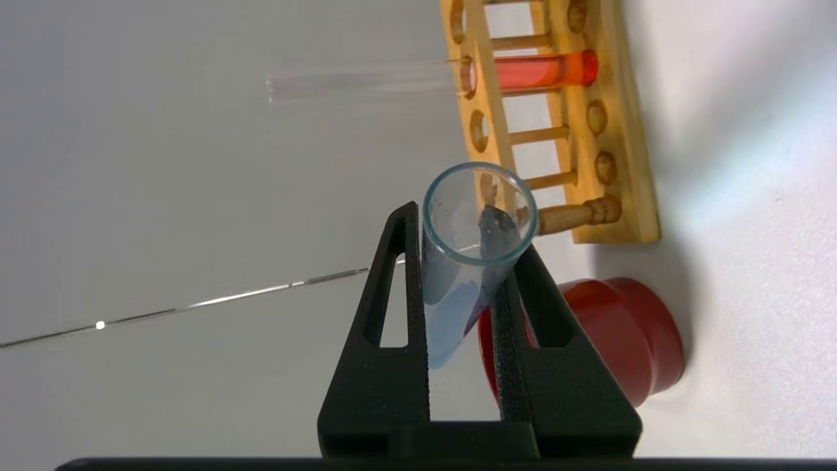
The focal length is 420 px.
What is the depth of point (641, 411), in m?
0.279
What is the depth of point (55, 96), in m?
0.361
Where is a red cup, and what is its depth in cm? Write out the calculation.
Position in the image: (623, 316)
Edge pixels: (601, 281), (668, 387)
Apparent size = √((668 - 601)² + (387 - 281)²) = 125 px
True size ≈ 6.7 cm
Depth = focal length · true size / apparent size = 420 · 6.7 / 125 = 22.5 cm
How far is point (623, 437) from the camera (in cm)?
6.5
